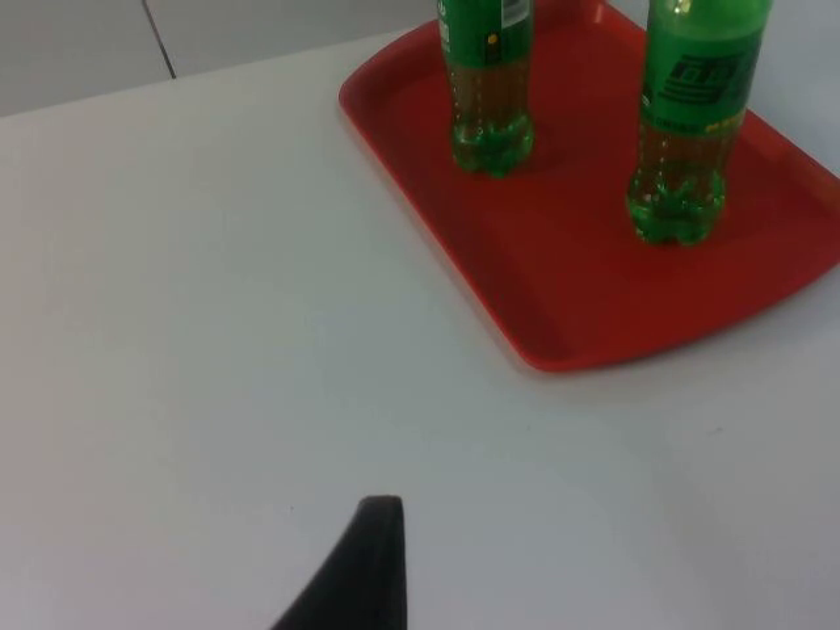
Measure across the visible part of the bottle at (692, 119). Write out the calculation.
Physical size ≈ 5.6 cm
Endpoints: (640, 113), (741, 125)
Size in the image = sqrt((741 - 640)^2 + (125 - 113)^2) = 102 px
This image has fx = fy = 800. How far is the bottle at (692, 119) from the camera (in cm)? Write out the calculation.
Distance = focal length * physical size / size in the image = 800 * 5.6 / 102 = 43.9 cm
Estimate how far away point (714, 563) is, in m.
0.400
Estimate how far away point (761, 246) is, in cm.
52.5
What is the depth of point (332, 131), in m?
0.646
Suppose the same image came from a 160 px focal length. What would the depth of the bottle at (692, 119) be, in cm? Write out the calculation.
Distance = focal length * physical size / size in the image = 160 * 5.6 / 102 = 8.8 cm
